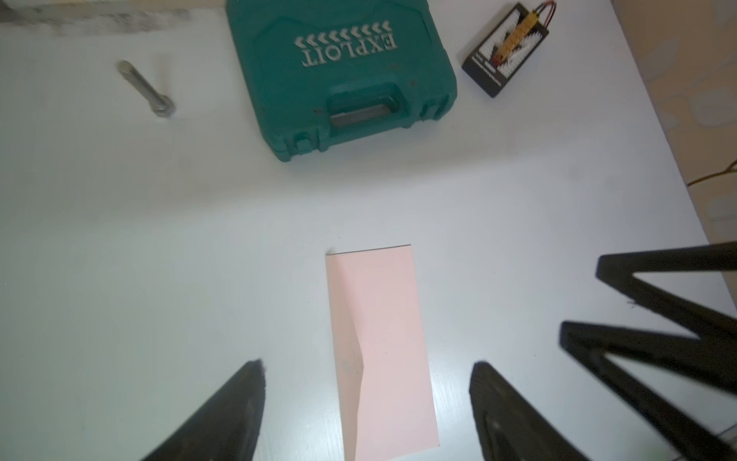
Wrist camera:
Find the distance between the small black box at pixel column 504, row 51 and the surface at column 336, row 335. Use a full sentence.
A string stretched from the small black box at pixel column 504, row 51 to the surface at column 336, row 335 would measure 44.6 centimeters.
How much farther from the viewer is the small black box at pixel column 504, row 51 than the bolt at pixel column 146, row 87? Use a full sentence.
Taking the bolt at pixel column 146, row 87 as the reference, the small black box at pixel column 504, row 51 is farther away by 11.2 centimeters.
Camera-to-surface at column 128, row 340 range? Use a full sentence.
The distance between the lens and the surface at column 128, row 340 is 26.9 centimeters.
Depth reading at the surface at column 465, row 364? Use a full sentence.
The surface at column 465, row 364 lies at roughly 32.2 centimeters from the camera.
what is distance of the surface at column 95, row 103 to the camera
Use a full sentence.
The surface at column 95, row 103 sits 30.0 centimeters from the camera.
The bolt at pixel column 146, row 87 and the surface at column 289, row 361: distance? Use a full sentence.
In the real scene, the bolt at pixel column 146, row 87 and the surface at column 289, row 361 are separated by 31.8 centimeters, point to point.
